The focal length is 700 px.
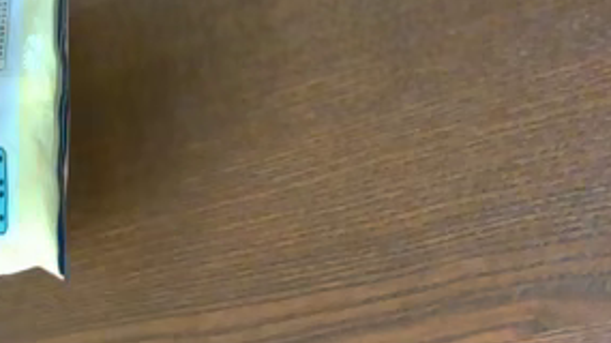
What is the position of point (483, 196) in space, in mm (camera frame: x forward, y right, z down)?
(254, 59, 9)

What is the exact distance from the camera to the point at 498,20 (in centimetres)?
26.1

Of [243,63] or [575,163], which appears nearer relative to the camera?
[575,163]

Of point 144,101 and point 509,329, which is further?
point 144,101

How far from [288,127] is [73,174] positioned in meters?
0.09

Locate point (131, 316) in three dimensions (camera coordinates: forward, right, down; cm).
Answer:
(27.1, -7.0, 5.8)

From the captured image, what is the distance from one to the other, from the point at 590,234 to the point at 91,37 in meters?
0.20

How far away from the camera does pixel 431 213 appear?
0.26 m

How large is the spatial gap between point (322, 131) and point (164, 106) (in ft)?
0.22

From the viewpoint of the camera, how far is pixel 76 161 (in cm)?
28.5

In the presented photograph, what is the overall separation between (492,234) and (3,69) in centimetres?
19.0

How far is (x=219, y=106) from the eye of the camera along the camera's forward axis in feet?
0.91

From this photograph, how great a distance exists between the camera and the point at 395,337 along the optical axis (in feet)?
0.83

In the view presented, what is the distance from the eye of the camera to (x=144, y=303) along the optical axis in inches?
10.66

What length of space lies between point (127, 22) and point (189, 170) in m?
0.07

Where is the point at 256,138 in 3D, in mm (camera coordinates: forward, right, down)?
(272, -20, -13)

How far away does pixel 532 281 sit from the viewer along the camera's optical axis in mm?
247

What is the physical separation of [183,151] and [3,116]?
0.07m

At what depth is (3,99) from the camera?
0.25 m

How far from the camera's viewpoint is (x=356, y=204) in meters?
0.26

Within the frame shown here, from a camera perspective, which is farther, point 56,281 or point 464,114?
point 56,281
